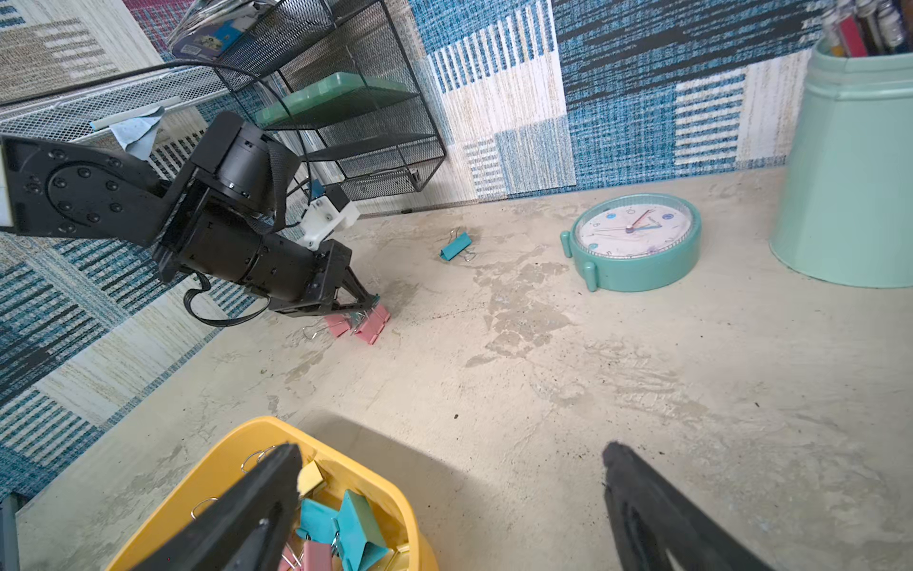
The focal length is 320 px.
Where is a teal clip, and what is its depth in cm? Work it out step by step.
Pixel: (363, 542)
Edge pixels: (339, 537), (376, 522)
Apparent size = sqrt((376 - 339)^2 + (537 - 522)^2) = 40 px
True size: about 2.8 cm
Distance = focal length * true size / apparent size = 320 * 2.8 / 40 = 22.4 cm
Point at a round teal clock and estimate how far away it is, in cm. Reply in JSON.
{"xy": [632, 242], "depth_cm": 34.0}
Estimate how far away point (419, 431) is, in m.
0.306
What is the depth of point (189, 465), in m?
0.390
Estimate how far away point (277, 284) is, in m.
0.310
